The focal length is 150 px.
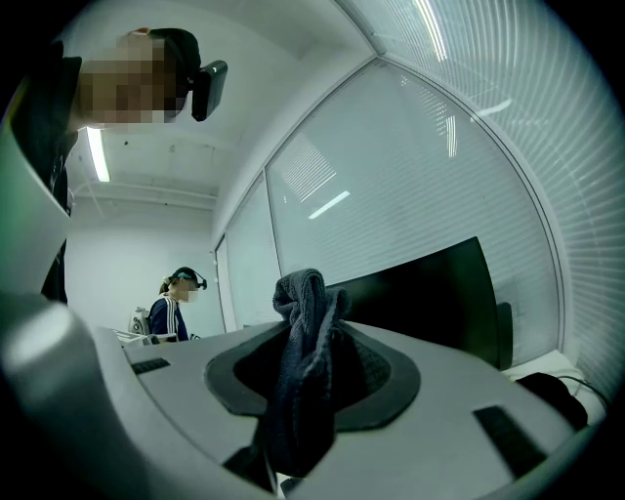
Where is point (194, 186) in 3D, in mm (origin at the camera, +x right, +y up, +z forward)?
(-2315, 1224, 2302)

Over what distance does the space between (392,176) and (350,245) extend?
345mm

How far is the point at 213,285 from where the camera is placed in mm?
2421

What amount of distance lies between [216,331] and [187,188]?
2.80 m

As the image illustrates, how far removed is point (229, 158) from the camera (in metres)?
2.04

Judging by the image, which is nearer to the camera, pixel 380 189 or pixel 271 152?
pixel 380 189

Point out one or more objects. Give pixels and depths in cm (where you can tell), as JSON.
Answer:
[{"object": "monitor", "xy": [421, 304], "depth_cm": 29.9}, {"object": "cloth", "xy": [302, 372]}]

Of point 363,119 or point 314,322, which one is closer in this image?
point 314,322

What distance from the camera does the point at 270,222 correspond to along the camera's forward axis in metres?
1.08

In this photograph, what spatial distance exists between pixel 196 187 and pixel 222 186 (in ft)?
2.24

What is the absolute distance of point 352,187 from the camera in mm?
645

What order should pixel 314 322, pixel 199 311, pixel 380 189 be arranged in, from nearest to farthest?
pixel 314 322, pixel 380 189, pixel 199 311

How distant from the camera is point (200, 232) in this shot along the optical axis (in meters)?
2.54

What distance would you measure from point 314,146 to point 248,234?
102.4 cm

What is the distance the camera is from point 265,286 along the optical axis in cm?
115.1

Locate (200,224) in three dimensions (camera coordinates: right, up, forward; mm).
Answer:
(-2306, 498, 2578)

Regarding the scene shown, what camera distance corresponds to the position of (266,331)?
0.265ft

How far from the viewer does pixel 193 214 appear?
8.268 feet
